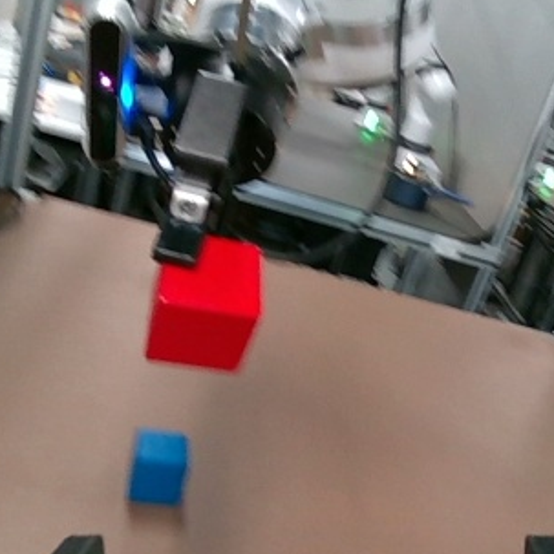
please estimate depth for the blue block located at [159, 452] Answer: About 67.2 centimeters.
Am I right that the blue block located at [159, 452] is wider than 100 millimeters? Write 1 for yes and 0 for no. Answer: 0
